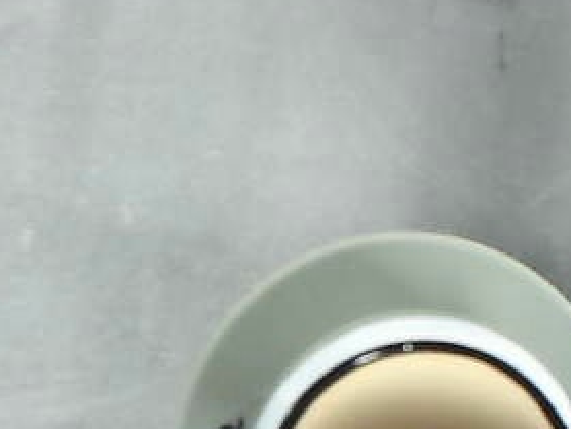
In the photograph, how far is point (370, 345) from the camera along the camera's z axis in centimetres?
11.6

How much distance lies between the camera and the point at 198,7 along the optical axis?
0.373 metres

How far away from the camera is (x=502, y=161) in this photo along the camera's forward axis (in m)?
0.356

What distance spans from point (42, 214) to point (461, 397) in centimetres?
28.2

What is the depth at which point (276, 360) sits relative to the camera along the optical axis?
0.450 ft

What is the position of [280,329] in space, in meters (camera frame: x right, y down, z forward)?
(-0.001, 0.017, 0.140)

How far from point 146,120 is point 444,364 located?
0.272 m

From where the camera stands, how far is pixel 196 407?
143 millimetres

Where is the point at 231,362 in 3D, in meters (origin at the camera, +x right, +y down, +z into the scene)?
(-0.008, 0.022, 0.141)

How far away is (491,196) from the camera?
0.355m

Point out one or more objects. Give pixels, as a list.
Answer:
- glass lid (364,136)

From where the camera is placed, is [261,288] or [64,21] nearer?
[261,288]

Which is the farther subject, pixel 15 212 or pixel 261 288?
pixel 15 212

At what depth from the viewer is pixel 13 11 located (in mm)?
379

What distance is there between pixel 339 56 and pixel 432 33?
38mm

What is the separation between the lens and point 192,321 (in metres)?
0.360

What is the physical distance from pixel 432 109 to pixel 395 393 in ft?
0.853
